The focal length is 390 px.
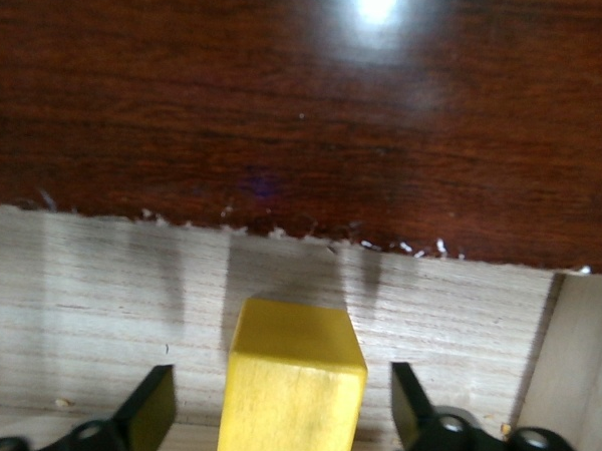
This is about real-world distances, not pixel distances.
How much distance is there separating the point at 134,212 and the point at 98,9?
0.129ft

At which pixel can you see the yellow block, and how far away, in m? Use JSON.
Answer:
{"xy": [291, 385], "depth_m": 0.129}

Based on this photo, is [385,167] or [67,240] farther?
[67,240]

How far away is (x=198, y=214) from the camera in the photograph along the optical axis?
8.1cm

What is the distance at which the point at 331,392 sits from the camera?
0.424 ft

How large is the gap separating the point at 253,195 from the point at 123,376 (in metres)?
0.149

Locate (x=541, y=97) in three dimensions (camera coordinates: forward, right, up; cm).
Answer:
(7.9, 5.0, 2.6)

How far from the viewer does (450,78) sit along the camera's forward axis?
0.078m

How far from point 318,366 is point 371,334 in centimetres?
6.1

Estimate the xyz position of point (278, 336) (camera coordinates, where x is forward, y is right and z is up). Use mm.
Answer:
(143, -8, -41)

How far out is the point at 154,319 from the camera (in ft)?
0.587

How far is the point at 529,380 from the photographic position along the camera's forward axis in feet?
0.620

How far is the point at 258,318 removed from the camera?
6.15 inches

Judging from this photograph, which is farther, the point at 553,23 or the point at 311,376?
the point at 311,376

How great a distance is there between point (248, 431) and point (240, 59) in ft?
0.382

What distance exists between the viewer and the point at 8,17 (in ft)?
0.244

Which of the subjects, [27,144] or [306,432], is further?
[306,432]

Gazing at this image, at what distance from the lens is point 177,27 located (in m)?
0.075
